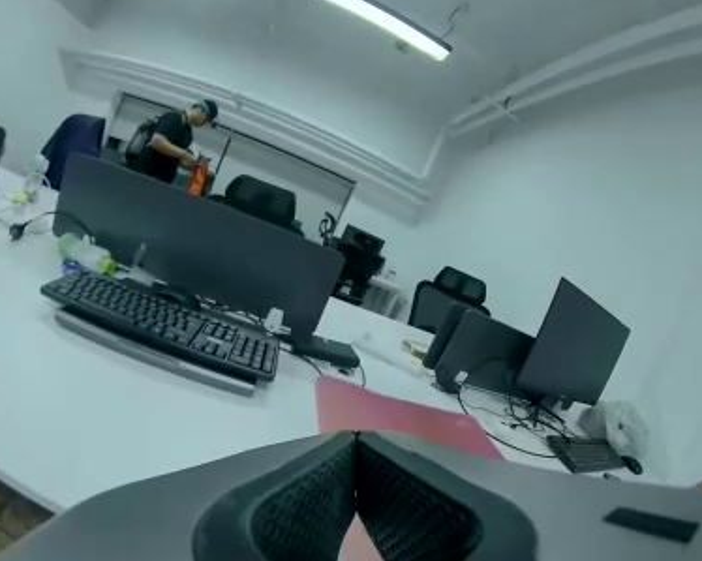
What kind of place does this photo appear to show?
It appears to be an office with white walls, desks and computer equipment.
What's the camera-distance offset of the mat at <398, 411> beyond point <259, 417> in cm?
18.7 cm
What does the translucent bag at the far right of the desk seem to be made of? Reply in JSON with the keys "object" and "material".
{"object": "translucent bag", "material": "plastic"}
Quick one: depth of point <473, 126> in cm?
282.4 cm
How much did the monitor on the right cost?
The photo can't tell us what the monitor cost.
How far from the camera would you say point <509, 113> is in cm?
226.9 cm
